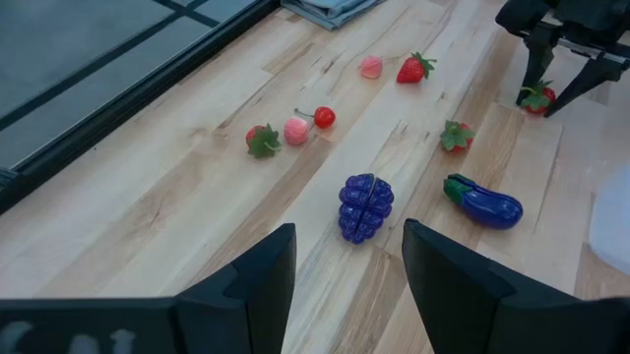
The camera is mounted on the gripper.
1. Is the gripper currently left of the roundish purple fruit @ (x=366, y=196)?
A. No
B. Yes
B. Yes
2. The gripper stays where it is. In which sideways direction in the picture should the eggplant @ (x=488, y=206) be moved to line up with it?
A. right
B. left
B. left
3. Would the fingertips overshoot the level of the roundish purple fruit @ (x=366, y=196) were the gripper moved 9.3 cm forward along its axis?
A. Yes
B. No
B. No
